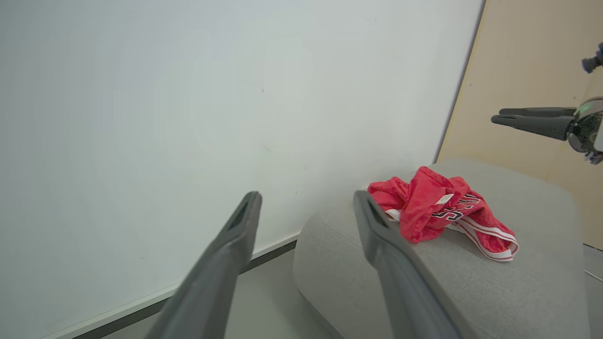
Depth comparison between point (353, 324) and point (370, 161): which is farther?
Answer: Point (370, 161) sits farther back.
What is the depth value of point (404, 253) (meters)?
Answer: 0.070 m from the camera.
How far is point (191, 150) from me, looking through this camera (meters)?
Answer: Approximately 0.546 m.
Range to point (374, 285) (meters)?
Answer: Looks like 0.440 m.
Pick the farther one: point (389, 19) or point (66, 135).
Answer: Point (389, 19), by depth.
